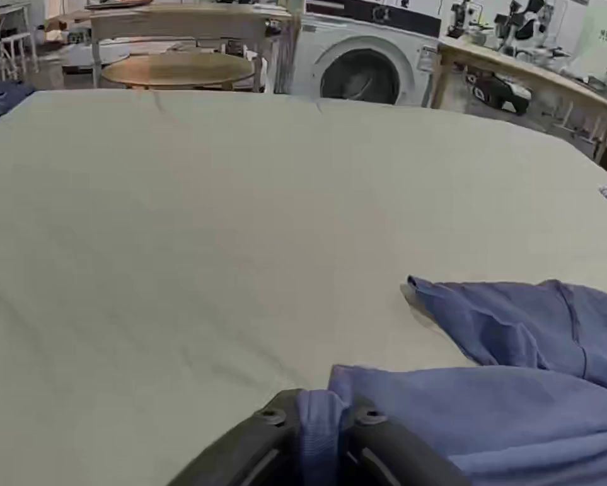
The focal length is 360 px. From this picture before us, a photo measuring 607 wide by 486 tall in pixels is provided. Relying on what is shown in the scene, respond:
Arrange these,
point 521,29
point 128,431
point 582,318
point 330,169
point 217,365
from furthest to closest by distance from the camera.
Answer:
point 521,29 → point 330,169 → point 582,318 → point 217,365 → point 128,431

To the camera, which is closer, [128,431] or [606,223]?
[128,431]

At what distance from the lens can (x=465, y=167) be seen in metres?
0.639

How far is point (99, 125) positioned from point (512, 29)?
4.762m

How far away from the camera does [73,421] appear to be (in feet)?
0.645

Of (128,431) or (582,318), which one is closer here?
(128,431)

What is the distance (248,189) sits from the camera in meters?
0.460

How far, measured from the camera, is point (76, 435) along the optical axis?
0.621ft

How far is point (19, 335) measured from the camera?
0.235m

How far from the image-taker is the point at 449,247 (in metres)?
0.421

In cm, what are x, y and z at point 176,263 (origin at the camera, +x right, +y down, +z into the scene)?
(-12.3, 2.0, 33.4)

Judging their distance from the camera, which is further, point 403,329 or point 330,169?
point 330,169

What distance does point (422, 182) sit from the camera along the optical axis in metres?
0.556

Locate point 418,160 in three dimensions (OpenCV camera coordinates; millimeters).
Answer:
(211, -152, 627)

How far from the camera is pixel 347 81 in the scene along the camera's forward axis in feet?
4.451

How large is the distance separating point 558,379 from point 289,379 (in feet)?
0.727

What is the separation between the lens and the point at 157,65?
1501 mm

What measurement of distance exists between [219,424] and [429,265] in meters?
0.278

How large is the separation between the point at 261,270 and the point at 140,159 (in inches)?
11.23

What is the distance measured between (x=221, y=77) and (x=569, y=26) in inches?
266.43

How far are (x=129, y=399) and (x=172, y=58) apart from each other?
6.033 feet

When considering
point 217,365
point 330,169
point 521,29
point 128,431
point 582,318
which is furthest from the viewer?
point 521,29

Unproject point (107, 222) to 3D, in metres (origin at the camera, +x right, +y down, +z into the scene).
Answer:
(-0.219, -0.022, 0.363)
